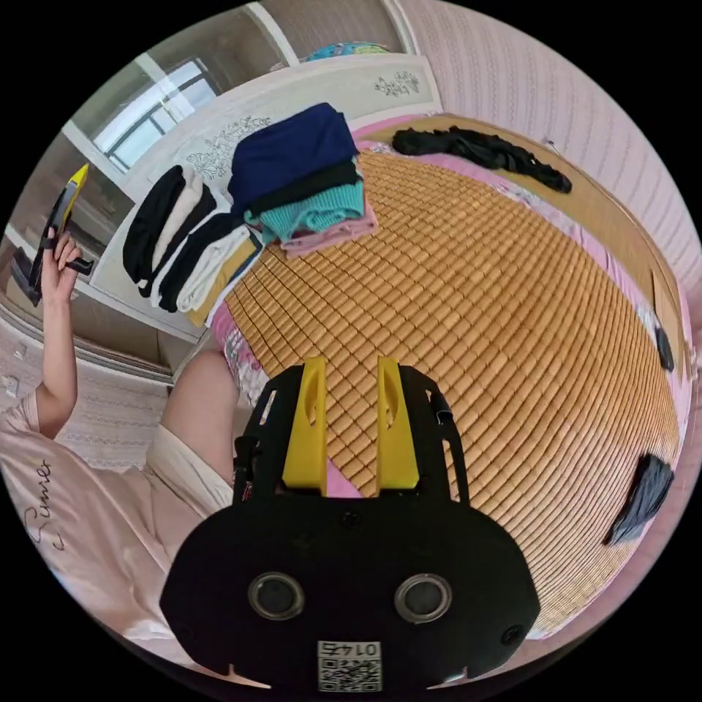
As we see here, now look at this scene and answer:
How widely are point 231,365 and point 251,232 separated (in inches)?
14.57

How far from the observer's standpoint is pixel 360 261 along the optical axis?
1.453ft

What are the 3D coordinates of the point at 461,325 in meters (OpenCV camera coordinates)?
(0.203, -0.060, 0.348)

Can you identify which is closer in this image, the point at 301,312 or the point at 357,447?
the point at 357,447

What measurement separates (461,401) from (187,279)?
692 millimetres

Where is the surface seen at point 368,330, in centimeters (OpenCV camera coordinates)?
(3.1, -5.2, 39.0)

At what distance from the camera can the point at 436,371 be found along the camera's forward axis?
33.7 cm

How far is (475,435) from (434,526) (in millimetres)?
323

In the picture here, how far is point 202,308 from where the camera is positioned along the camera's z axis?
1.676ft

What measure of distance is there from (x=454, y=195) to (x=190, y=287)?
0.79 meters

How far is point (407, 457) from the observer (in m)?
0.07

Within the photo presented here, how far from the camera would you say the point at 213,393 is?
0.43 meters

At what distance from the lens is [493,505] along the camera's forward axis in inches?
9.61

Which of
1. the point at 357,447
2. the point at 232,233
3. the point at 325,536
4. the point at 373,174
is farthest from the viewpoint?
the point at 373,174

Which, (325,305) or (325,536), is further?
(325,305)

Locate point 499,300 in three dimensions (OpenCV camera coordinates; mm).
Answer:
(296, -114, 338)

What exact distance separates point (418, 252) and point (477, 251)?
141mm

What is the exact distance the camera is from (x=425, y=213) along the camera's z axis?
440 mm

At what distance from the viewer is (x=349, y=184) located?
352 mm

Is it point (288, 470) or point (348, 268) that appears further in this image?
point (348, 268)

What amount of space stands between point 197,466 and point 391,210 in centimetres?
79.8

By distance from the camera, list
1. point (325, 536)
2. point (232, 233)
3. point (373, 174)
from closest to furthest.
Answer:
point (325, 536) → point (232, 233) → point (373, 174)

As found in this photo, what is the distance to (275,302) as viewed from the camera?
477 mm
